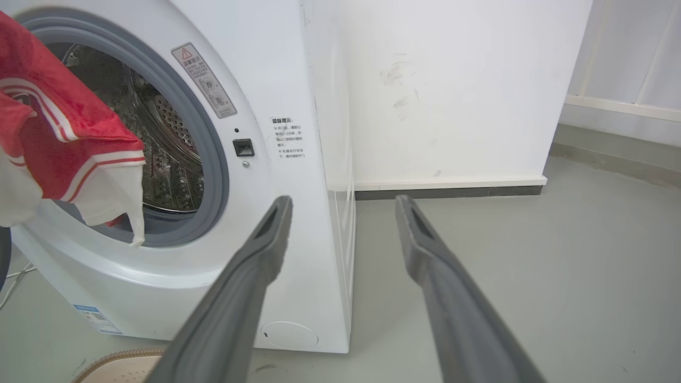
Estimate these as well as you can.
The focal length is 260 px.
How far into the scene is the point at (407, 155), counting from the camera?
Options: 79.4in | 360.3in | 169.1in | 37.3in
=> 37.3in
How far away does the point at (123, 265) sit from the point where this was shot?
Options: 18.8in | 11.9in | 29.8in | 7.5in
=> 18.8in
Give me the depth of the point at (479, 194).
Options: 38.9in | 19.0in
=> 38.9in
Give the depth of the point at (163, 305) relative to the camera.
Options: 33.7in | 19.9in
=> 19.9in
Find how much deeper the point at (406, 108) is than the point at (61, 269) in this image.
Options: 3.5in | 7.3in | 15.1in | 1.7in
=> 15.1in
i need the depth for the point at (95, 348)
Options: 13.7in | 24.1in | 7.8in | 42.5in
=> 24.1in
